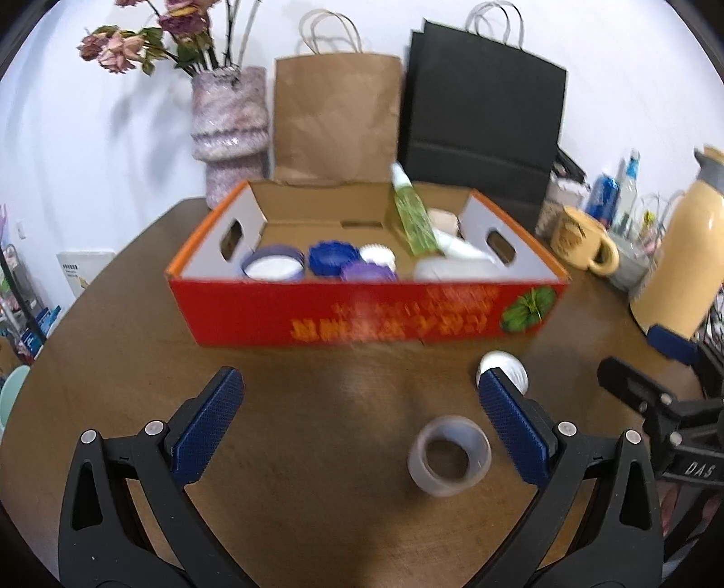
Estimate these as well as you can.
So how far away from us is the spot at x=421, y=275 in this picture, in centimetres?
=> 24.7 centimetres
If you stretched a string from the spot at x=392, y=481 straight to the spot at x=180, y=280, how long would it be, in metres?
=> 0.183 metres
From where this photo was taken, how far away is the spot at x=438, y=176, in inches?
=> 14.8 inches
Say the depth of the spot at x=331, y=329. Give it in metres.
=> 0.198 metres
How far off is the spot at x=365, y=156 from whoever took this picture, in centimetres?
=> 39.5 centimetres
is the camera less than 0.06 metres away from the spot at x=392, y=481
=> No
